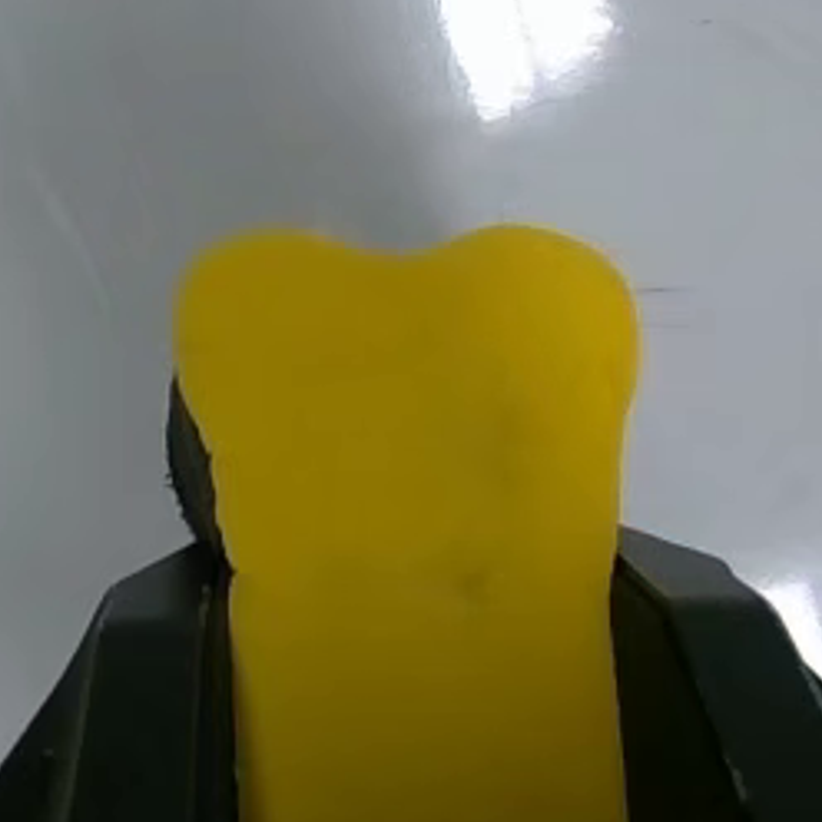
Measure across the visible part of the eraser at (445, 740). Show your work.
Actual span ≈ 2.3 cm
Edge pixels: (241, 751), (619, 732)
Span in pixels = √((619 - 241)² + (751 - 732)²) = 378 px
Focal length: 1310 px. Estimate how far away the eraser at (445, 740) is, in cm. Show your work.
Distance from the camera = focal length · actual span / span in pixels = 1310 · 2.3 / 378 = 8.0 cm
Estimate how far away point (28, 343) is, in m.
0.170
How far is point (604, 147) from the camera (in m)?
0.155
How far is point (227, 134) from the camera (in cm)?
16.3
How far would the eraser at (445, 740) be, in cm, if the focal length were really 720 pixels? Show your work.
Distance from the camera = focal length · actual span / span in pixels = 720 · 2.3 / 378 = 4.4 cm
